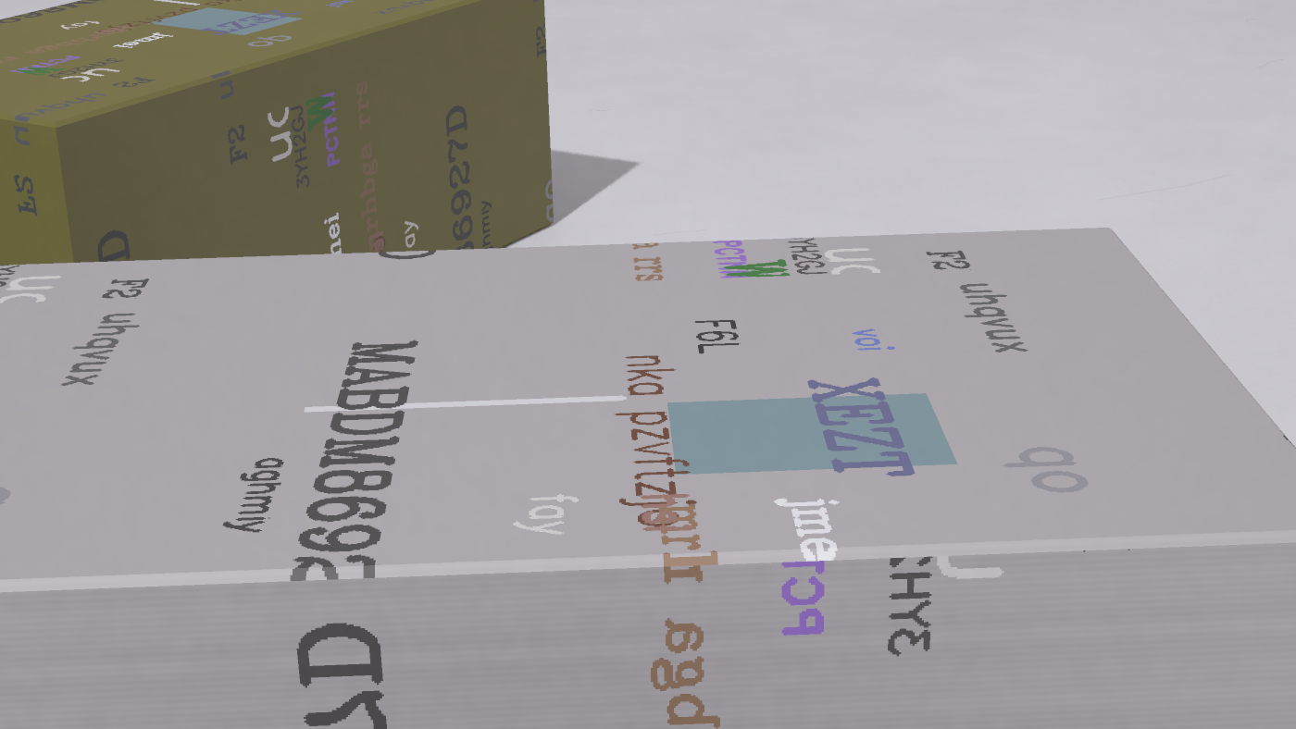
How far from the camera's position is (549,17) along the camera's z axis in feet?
2.309

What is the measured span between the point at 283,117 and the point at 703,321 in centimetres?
18.5

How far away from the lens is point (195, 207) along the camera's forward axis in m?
0.372

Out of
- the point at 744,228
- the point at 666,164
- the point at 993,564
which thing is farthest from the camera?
the point at 666,164

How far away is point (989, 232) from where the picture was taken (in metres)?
0.254

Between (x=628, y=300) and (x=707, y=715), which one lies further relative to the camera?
(x=628, y=300)

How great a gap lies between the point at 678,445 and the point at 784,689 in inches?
1.12

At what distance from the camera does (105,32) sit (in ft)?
1.342

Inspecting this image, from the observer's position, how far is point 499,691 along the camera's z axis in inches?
6.91

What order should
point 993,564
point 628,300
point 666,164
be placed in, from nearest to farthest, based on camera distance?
point 993,564
point 628,300
point 666,164

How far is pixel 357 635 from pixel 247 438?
33 millimetres

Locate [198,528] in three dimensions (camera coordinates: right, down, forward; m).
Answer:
(-0.040, 0.015, 0.179)

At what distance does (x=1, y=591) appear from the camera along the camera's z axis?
17.0 centimetres

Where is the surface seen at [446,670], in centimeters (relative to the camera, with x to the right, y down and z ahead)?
(-1.8, 2.7, 17.4)

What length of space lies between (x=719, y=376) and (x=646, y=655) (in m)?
0.043

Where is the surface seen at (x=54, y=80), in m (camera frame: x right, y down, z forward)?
(-0.110, -0.053, 0.370)

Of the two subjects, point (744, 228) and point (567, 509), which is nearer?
point (567, 509)

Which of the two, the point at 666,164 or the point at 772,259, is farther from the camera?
the point at 666,164

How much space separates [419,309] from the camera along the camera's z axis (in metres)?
0.232

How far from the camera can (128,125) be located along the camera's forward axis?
1.162 feet

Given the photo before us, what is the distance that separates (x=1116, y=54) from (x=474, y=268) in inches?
16.86

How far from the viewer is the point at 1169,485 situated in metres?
0.183

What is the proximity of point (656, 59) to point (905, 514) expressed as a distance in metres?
0.473
